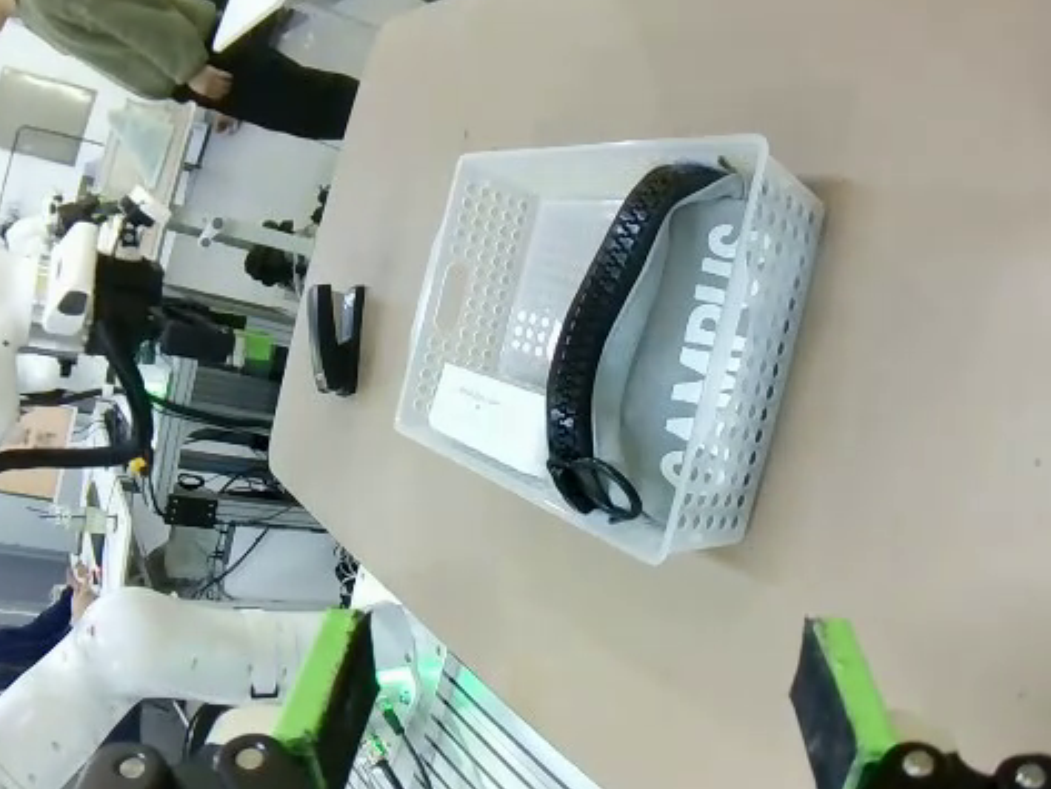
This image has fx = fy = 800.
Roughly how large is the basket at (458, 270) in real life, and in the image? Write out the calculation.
Real size ≈ 21.1 cm
Edges: (557, 514), (656, 140)
Size in the image = √((656 − 557)² + (514 − 140)²) = 387 px
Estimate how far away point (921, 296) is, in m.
0.36
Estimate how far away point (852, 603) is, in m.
0.36
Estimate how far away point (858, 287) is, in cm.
39.0
